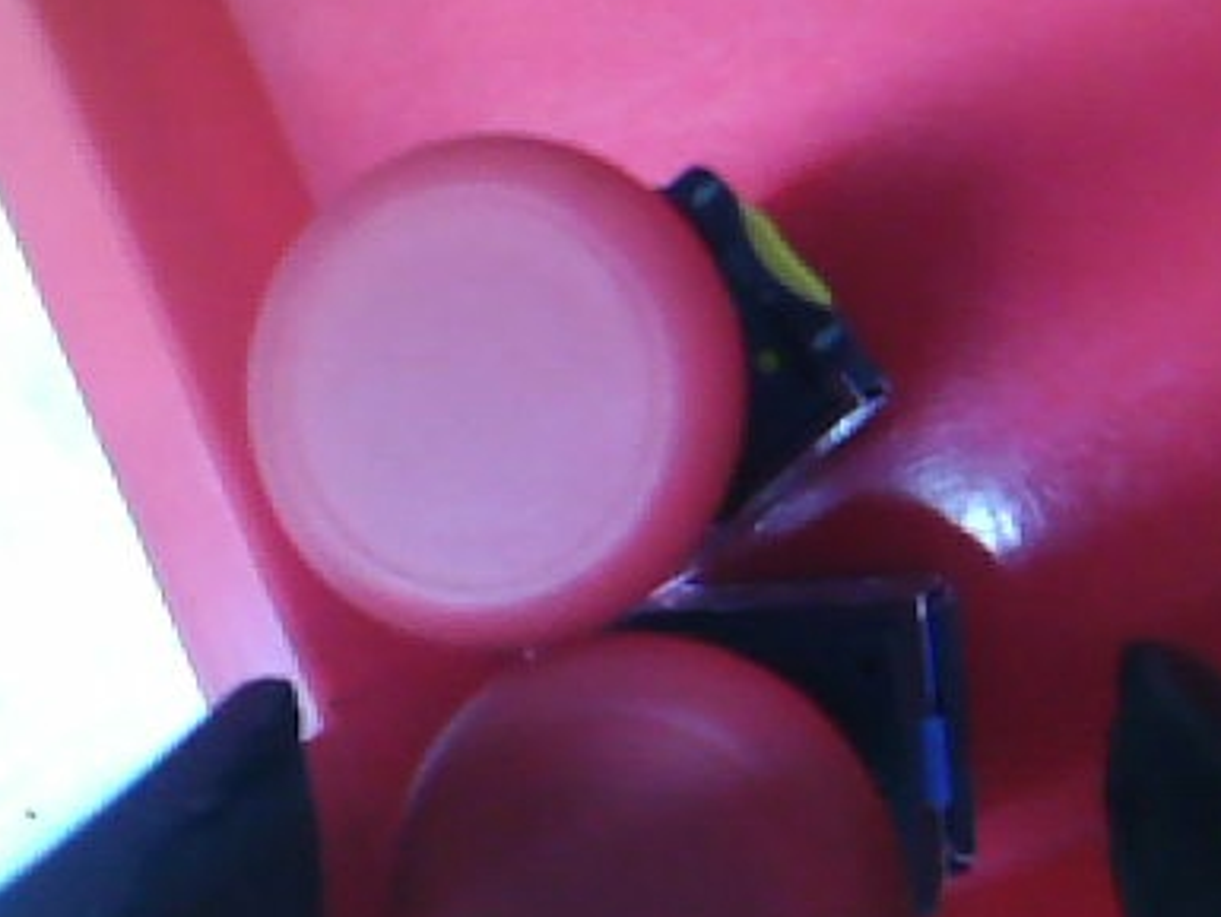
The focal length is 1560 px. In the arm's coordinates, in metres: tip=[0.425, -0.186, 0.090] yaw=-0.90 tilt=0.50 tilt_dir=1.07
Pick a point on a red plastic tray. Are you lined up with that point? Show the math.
Red plastic tray: at (1200, 26)
Going straight down, the gripper lands at: (735, 785)
Error right in the image ≈ 0.042 m
Error up in the image ≈ 0.074 m
Image right, in the arm's axes = (cos(yaw), sin(yaw)) = (cos(-0.90), sin(-0.90)) = (0.622, -0.783)
Image up, in the arm's axes = (-sin(yaw), cos(yaw)) = (0.783, 0.622)
Move = error right · image right + error up · image up = 0.042 · (0.622, -0.783) + 0.074 · (0.783, 0.622) = (0.084, 0.013) m
Goal = tip + move = (0.425, -0.186) + (0.084, 0.013) = (0.509, -0.173) m
Length of the move = √(0.084² + 0.013²) = 0.085 m
Lined up (within 0.02 m)? 0.085 ≥ 0.02, so no
